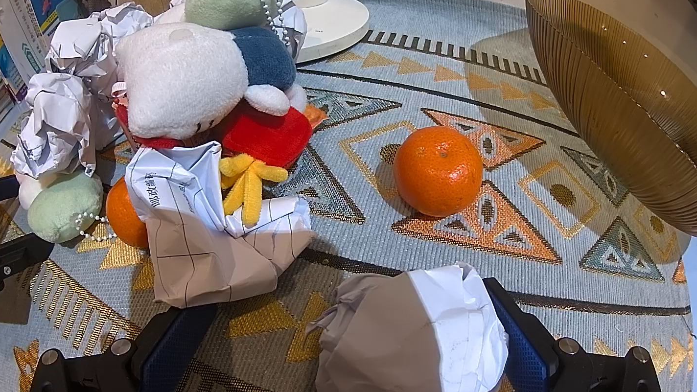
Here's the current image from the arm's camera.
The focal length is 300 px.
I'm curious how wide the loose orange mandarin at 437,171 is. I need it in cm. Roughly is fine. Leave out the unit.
4
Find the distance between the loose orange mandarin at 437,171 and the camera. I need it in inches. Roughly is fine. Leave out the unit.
5
